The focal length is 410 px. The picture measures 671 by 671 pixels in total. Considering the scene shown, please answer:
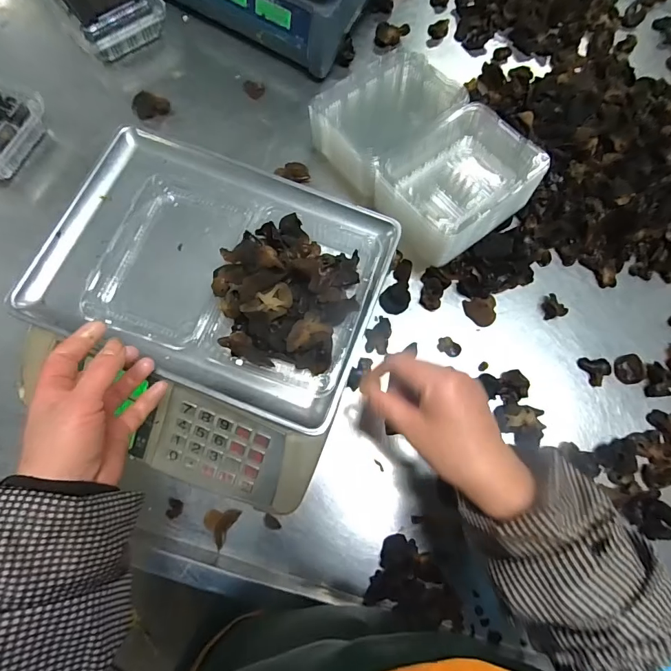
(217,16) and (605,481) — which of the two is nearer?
(605,481)

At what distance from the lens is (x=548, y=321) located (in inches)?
21.08

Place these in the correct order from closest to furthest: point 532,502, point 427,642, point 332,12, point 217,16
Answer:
point 427,642 → point 532,502 → point 332,12 → point 217,16

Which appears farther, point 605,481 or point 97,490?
point 605,481

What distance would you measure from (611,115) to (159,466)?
29.23 inches

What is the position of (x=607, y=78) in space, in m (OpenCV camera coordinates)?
(0.390, -0.369, 0.568)

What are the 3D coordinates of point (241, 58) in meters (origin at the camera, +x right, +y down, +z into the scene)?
(-0.148, -0.437, 0.630)

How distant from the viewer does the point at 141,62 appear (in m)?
0.620

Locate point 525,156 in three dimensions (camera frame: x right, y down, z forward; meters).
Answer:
(0.232, -0.218, 0.487)

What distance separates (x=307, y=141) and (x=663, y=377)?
56.4cm

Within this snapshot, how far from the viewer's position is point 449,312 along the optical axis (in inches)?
21.14

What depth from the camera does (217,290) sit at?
0.369 m

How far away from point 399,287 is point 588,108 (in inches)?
14.45

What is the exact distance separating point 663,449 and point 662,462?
0.59 inches

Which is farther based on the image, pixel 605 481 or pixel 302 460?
pixel 605 481

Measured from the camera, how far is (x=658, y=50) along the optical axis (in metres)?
0.621

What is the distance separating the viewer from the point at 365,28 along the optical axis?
0.646m

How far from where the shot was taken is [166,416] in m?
0.438

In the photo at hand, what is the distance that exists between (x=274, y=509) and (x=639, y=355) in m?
0.485

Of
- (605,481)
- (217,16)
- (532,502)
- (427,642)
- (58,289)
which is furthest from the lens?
(217,16)

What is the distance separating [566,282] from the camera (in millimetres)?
549

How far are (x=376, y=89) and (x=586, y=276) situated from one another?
0.387 metres

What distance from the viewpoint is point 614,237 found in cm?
54.6
